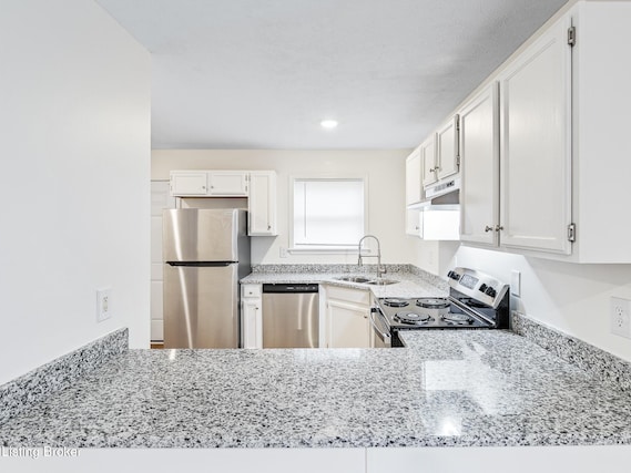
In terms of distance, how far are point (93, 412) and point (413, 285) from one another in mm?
2845

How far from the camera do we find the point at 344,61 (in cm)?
196

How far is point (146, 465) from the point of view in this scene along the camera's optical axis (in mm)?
908

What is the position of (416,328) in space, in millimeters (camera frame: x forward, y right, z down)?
(1973, 545, 497)

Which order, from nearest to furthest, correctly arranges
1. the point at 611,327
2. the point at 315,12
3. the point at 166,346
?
the point at 611,327, the point at 315,12, the point at 166,346

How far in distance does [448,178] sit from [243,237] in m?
2.32

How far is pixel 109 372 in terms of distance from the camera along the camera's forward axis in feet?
4.25

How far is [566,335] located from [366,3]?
5.03ft

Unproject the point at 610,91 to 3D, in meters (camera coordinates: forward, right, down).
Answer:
(0.97, 0.78, -0.38)

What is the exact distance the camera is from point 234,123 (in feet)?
10.3

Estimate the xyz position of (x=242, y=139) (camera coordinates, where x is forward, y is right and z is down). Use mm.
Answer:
(3678, -740, -987)

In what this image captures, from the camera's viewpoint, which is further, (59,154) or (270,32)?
(270,32)

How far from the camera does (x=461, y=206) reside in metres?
1.79

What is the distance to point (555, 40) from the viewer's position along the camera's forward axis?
3.55 feet

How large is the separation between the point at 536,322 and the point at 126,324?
1845 millimetres

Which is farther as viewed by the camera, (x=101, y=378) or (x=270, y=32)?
(x=270, y=32)

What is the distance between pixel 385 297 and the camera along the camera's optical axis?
2734 mm

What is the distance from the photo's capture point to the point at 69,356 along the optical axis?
3.95 feet

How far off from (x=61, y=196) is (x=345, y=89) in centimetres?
175

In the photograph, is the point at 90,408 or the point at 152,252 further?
the point at 152,252

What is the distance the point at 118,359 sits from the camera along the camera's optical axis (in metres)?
1.44

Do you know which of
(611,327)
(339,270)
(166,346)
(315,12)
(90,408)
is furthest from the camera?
(339,270)

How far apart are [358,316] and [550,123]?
2499mm
